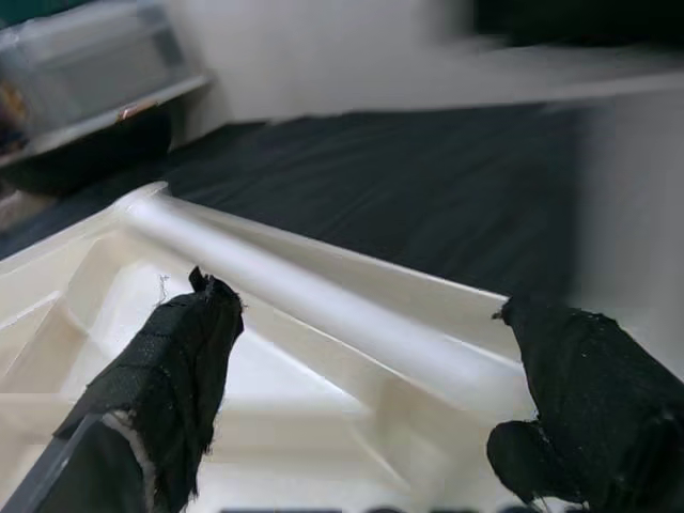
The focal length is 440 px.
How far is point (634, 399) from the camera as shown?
64 millimetres

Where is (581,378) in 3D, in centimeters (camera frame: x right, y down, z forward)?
(3.9, 2.0, 7.2)

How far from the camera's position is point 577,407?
0.242ft

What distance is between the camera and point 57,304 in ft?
0.92

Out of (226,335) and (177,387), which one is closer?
(177,387)

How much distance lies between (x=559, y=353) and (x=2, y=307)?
0.37 m

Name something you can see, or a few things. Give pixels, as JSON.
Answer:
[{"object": "loose leg", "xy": [322, 305]}]

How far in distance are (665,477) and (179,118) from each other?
84.2cm

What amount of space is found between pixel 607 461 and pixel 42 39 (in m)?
0.73

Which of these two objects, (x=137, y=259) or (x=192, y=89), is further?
(x=192, y=89)

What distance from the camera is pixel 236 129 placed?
75.8 centimetres

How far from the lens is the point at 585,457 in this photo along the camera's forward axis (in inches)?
2.88

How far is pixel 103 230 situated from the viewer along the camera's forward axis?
350mm

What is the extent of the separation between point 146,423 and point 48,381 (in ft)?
0.69

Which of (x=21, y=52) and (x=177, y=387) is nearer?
(x=177, y=387)

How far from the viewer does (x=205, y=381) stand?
8.1cm

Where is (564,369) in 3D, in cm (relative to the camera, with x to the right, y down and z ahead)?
(3.8, 2.0, 7.7)

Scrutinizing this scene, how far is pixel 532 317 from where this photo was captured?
0.09 meters
